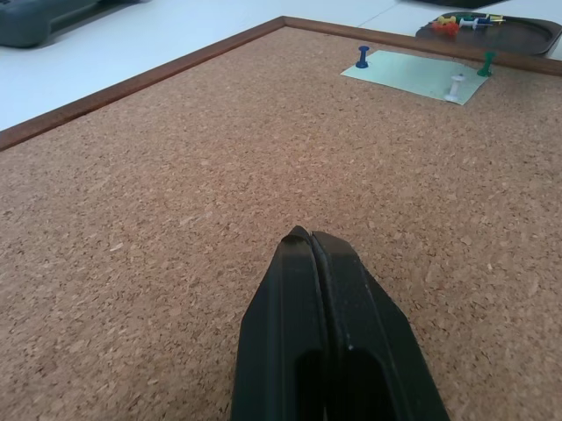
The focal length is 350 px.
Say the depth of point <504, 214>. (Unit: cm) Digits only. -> 12.0
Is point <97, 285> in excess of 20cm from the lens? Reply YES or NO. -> NO
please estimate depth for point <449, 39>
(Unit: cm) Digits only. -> 25.0
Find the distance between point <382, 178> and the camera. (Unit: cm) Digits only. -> 13.8
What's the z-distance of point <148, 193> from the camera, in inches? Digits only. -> 5.5
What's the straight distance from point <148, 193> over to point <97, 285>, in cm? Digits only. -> 4.5
